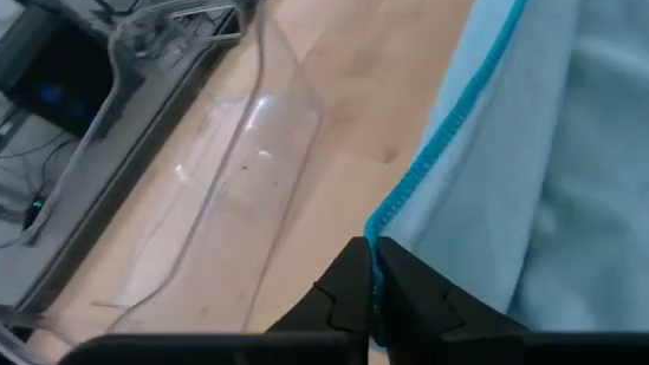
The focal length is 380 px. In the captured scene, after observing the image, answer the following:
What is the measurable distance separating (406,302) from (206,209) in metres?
0.295

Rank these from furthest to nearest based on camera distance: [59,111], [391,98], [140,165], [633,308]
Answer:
[59,111], [140,165], [391,98], [633,308]

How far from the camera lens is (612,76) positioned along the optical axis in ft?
0.725

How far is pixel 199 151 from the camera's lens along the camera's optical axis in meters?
0.385

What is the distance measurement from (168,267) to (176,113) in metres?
0.175

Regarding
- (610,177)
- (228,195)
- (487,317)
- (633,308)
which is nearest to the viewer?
(487,317)

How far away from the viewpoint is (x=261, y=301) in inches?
10.82

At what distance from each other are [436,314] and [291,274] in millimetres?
220

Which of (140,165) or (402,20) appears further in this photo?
(140,165)

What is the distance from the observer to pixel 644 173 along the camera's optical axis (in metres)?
0.194

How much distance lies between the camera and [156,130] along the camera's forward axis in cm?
41.3

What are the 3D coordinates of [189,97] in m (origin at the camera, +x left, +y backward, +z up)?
(0.148, -0.426, 0.093)

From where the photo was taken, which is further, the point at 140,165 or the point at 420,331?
the point at 140,165

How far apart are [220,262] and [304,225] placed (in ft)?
0.255

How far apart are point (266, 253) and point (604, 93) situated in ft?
0.807

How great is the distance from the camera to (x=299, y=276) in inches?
10.61

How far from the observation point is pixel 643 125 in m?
0.204

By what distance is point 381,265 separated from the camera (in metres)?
0.090

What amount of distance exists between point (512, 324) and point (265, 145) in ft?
0.990

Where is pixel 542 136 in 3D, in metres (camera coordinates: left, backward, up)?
(-0.122, -0.210, 0.026)

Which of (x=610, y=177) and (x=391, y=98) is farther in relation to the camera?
(x=391, y=98)

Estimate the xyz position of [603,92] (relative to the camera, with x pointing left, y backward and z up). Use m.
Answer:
(-0.166, -0.221, 0.053)

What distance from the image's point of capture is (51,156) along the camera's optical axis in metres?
2.404
